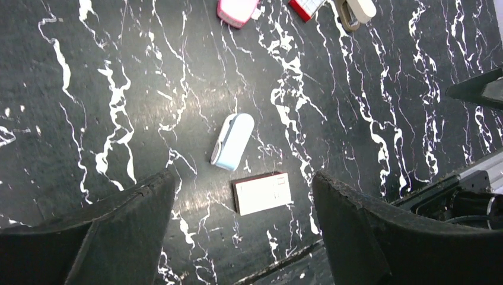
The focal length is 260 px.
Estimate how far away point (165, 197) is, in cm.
13.2
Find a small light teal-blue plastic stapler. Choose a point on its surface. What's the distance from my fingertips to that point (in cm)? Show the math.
Where the fingertips would meet: pixel (242, 175), depth ~ 14.9 cm
Small light teal-blue plastic stapler: pixel (238, 126), depth ~ 27.4 cm
Forward = object depth - fingertip depth = 27.4 - 14.9 = 12.5 cm
Right of the fingertips ~ -0.7 cm
Down from the fingertips ~ -3.8 cm
Total distance = sqrt(forward**2 + right**2 + down**2) = sqrt(12.5**2 + (-0.7)**2 + (-3.8)**2) = 13.1 cm
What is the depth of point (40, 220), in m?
0.24
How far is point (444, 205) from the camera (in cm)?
43.6
